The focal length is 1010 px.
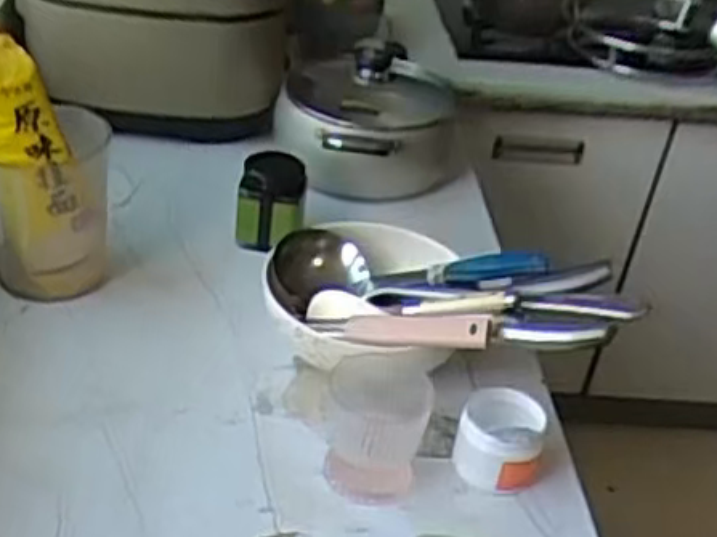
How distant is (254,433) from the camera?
0.865m

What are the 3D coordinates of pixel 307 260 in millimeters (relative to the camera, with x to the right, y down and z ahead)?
(-50, -8, 972)

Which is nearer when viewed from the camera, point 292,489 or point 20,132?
point 292,489

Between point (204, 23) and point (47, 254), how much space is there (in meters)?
0.552

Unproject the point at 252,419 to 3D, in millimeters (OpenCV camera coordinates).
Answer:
(-94, 134, 885)

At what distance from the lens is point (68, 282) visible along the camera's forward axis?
39.76 inches

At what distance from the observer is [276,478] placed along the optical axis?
815 mm

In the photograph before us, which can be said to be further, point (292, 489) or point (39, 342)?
point (39, 342)

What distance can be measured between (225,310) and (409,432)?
0.291 meters

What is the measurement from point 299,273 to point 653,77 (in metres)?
0.911

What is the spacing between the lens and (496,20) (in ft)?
6.576

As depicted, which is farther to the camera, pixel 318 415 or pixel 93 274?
pixel 93 274

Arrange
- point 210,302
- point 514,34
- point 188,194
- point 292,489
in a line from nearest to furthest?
point 292,489 → point 210,302 → point 188,194 → point 514,34

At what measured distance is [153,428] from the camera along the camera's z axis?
86.0 cm

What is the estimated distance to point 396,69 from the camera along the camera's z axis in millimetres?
1358

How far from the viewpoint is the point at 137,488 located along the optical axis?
31.46 inches

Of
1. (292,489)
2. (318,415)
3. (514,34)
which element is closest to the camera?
(292,489)

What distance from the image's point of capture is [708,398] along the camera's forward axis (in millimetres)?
1926

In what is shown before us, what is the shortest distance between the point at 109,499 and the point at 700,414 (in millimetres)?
1449

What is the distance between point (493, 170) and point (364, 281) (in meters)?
0.713

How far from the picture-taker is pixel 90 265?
3.331ft

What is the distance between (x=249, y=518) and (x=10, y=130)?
1.386ft

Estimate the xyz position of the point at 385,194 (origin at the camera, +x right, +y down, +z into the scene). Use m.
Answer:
(0.033, -0.090, 1.231)
